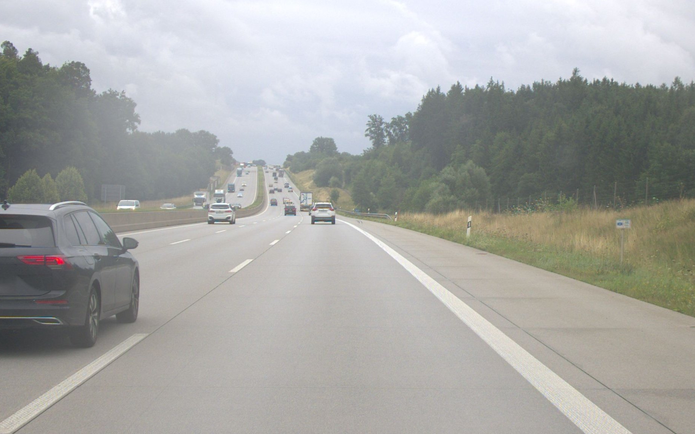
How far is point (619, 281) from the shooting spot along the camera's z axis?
23404 millimetres

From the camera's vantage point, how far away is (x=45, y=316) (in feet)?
34.4

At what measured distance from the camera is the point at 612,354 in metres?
12.9

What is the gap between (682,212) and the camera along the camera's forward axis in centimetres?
4029

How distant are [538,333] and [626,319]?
2.33m

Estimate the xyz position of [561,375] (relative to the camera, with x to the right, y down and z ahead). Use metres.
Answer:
(1.87, 1.38, 11.34)

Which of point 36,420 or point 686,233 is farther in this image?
point 686,233

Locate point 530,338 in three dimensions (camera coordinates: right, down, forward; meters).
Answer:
(2.03, 1.35, 14.42)

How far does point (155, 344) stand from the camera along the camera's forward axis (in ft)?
44.2

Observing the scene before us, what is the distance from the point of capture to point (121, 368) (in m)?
11.6

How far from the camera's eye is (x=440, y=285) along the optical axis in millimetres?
23306

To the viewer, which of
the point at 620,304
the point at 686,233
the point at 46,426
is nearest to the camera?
the point at 46,426

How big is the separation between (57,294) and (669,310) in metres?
10.0

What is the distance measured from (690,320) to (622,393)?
6.67m

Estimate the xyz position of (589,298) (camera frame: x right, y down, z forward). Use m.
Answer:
(3.76, 1.26, 20.13)

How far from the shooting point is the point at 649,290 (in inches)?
824

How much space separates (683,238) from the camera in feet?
117

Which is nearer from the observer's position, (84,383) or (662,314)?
(84,383)

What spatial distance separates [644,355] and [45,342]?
592 cm

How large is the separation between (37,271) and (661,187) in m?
40.2

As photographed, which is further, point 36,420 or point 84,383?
point 84,383

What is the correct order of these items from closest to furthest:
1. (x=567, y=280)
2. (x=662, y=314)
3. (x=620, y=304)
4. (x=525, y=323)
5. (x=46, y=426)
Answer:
(x=46, y=426) → (x=525, y=323) → (x=662, y=314) → (x=620, y=304) → (x=567, y=280)

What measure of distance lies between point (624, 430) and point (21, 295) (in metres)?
4.74
